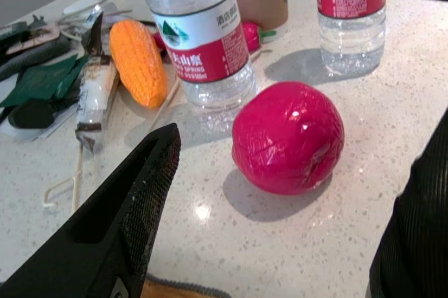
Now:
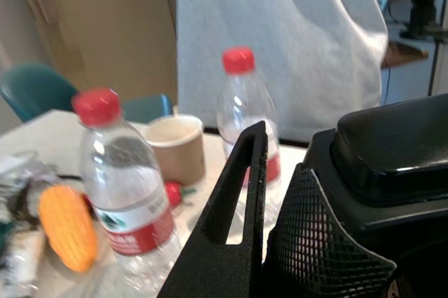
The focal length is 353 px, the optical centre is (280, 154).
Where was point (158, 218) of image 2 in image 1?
[228, 37]
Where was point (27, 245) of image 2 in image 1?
[98, 77]
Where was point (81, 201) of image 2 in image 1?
[149, 36]
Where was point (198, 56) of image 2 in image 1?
out of view
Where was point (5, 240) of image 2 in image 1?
[79, 73]
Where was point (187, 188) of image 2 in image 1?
[266, 31]
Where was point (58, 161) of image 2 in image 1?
[132, 7]
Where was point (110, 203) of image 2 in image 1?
[170, 8]
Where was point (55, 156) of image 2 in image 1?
[130, 3]
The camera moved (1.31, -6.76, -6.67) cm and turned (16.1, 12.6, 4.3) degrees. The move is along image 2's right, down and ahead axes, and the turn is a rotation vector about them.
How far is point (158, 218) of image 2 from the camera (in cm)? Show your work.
Match in image 1: (228, 37)
Lens distortion: small
Without the rotation = (228, 37) rotated by (-16.1, -12.6, -4.3) degrees = (144, 144)
Parallax in y = 144 - 218 = -74 px
Pixels from centre = 144 - 154 = -10 px
Depth = (focal length · move down - pixels from centre · move ahead) / parallax = (353 · (-6.76) - (-10) · (-6.67)) / (-74) = (-2386.28 - 66.7) / (-74) = -2452.98 / (-74) = 33.1 cm
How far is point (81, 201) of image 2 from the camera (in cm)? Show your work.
Match in image 1: (149, 36)
Lens distortion: small
Without the rotation = (149, 36) rotated by (-16.1, -12.6, -4.3) degrees = (55, 146)
Parallax in y = 146 - 201 = -55 px
Pixels from centre = 146 - 154 = -8 px
Depth = (focal length · move down - pixels from centre · move ahead) / parallax = (353 · (-6.76) - (-8) · (-6.67)) / (-55) = (-2386.28 - 53.36) / (-55) = -2439.64 / (-55) = 44.4 cm
